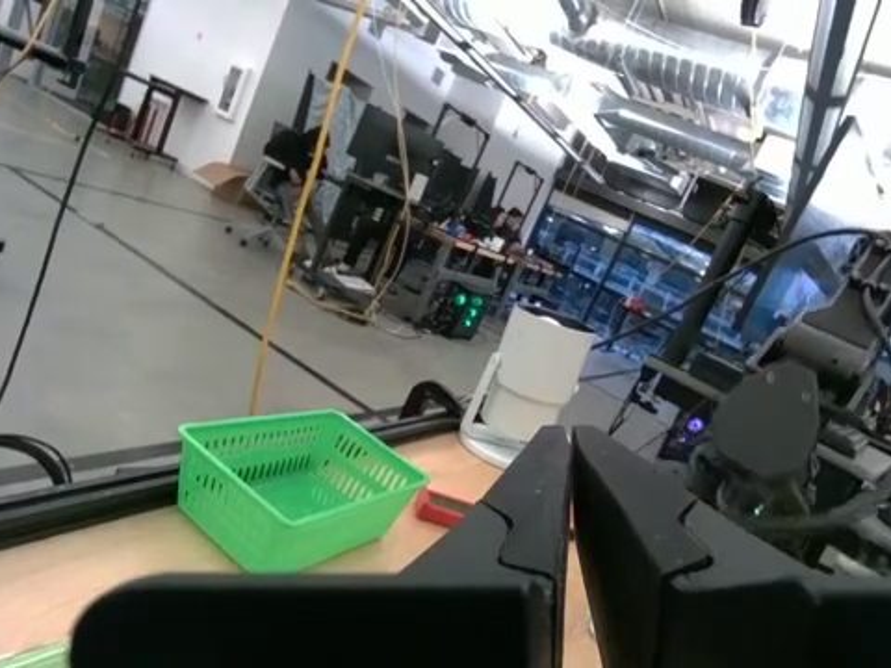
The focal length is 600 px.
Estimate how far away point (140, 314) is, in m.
2.699
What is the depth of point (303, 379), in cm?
279.9
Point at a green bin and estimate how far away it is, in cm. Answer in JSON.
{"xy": [296, 488], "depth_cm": 47.0}
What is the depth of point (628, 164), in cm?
461.1
